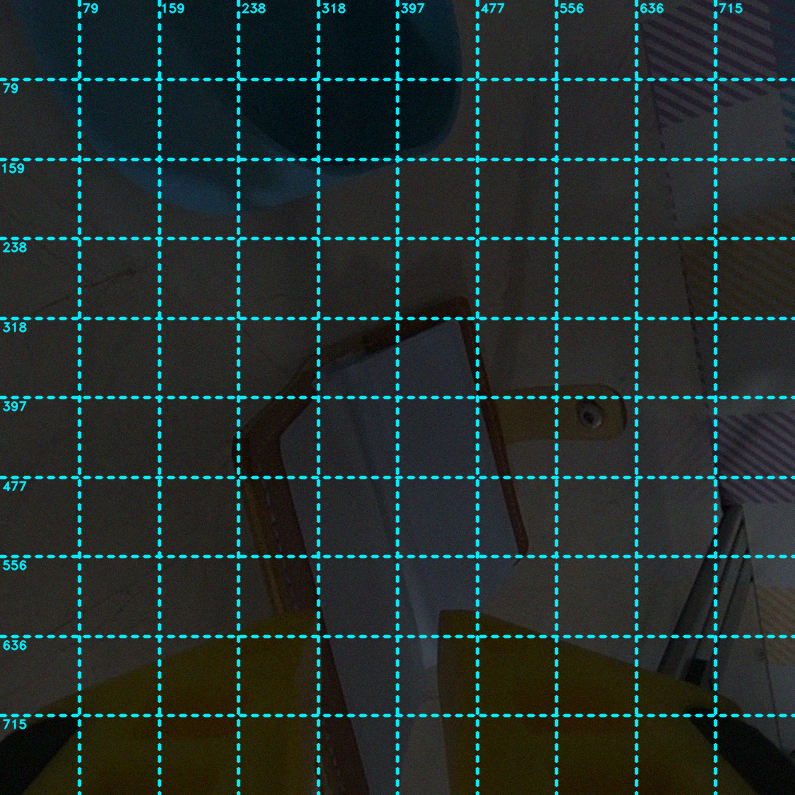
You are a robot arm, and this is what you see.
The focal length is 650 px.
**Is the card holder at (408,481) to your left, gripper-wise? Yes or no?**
no

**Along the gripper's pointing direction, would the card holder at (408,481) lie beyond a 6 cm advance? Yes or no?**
yes

